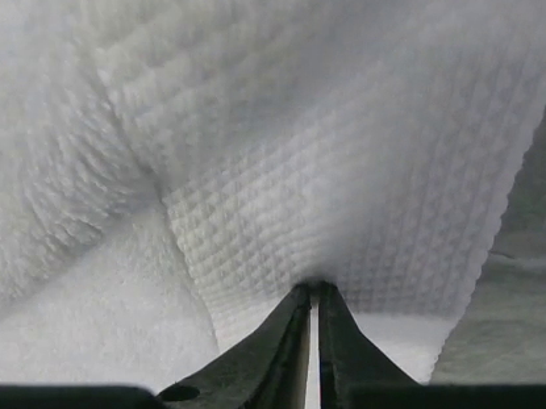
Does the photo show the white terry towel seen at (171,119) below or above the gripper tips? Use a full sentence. The white terry towel seen at (171,119) appears above the gripper tips in the photo.
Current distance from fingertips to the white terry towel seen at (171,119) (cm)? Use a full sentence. From the fingertips, the distance to the white terry towel seen at (171,119) comes to 6.7cm.
